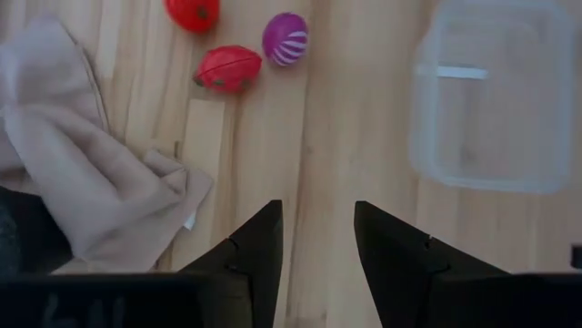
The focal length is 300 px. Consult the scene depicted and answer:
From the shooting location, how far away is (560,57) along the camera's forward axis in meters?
0.264

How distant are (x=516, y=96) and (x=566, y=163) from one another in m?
0.121

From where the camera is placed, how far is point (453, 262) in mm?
62

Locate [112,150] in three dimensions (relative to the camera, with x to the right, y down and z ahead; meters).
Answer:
(-0.197, -0.018, 0.318)

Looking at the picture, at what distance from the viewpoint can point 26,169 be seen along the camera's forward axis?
0.277m

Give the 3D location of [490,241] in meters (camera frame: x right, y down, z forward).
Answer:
(0.227, 0.086, 0.335)

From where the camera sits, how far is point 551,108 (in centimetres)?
27.0

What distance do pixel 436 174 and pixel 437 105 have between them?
5.00 inches

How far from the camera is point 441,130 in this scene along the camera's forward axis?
13.51 inches

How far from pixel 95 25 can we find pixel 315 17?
0.265 m

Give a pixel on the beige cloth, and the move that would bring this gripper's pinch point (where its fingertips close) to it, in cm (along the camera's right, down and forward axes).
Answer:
(82,182), offset (-21.1, -0.4, 16.9)

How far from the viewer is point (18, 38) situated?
0.333 metres

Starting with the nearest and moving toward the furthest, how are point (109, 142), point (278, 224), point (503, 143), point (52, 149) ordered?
1. point (278, 224)
2. point (52, 149)
3. point (109, 142)
4. point (503, 143)

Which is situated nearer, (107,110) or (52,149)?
(52,149)

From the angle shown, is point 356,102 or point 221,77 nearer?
point 221,77

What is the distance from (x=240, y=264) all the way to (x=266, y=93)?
303 mm

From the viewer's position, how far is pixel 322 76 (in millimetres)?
347

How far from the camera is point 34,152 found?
0.275m
